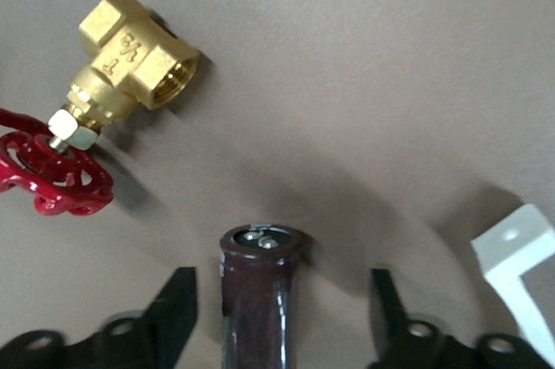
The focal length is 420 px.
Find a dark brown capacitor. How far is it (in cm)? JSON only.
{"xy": [260, 256], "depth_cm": 14.0}
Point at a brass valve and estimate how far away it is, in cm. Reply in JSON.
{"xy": [141, 64], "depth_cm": 13.7}
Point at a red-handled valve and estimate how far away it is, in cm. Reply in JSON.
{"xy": [67, 181], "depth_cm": 14.4}
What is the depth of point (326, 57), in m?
0.15
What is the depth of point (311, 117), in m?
0.16
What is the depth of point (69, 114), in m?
0.14
